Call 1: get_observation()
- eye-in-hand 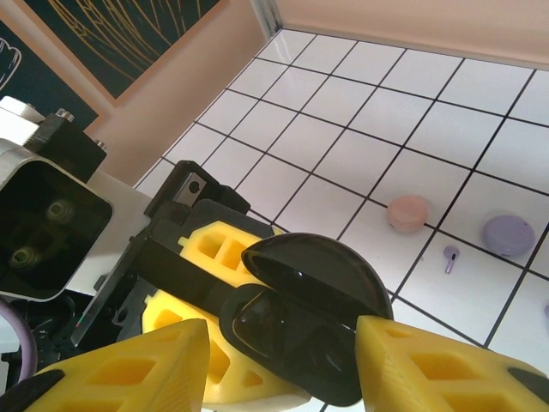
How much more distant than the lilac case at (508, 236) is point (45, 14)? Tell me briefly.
Looks like 131 millimetres.
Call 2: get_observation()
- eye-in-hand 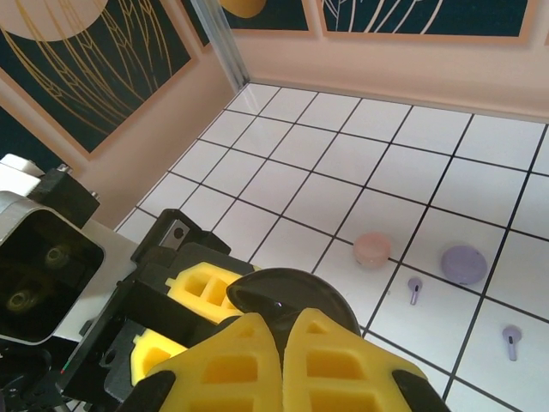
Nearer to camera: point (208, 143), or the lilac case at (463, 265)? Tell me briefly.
I'd say the lilac case at (463, 265).
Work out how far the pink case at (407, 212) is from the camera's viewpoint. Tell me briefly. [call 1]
The pink case at (407, 212) sits about 429 millimetres away.
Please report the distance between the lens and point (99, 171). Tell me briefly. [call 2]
676 millimetres.
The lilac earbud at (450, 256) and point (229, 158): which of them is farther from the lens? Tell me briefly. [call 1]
That's point (229, 158).
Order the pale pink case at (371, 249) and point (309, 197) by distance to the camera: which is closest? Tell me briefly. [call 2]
That's the pale pink case at (371, 249).
